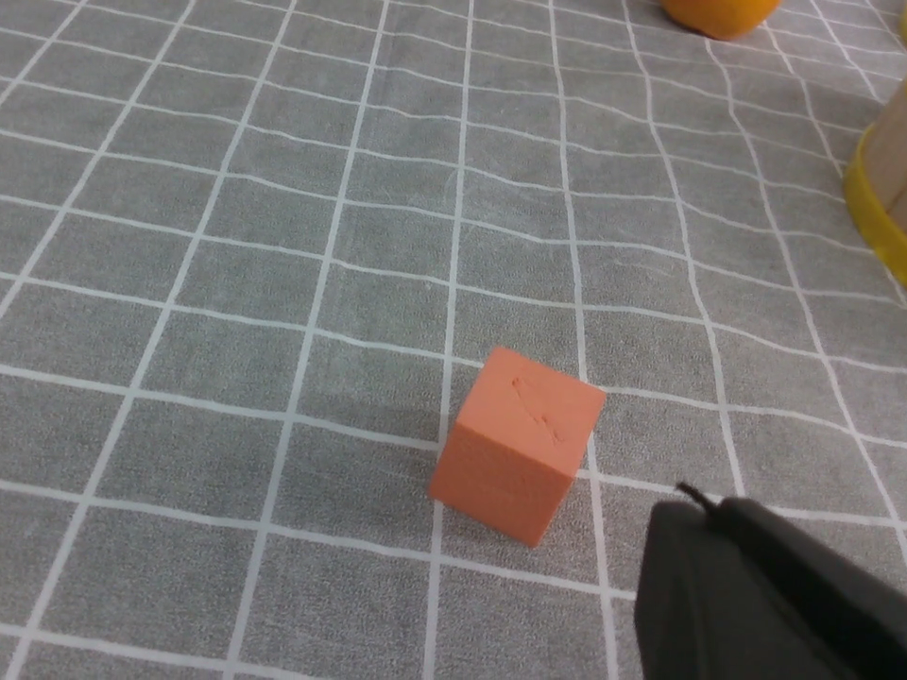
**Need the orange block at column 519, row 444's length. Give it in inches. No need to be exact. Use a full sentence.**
A ruler laid along the orange block at column 519, row 444 would read about 2 inches.

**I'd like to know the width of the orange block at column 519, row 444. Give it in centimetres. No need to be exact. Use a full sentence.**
Edge to edge, the orange block at column 519, row 444 spans 3 centimetres.

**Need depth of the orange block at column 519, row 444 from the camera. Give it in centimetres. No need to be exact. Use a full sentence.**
Seen from the camera, the orange block at column 519, row 444 lies at a depth of 22 centimetres.

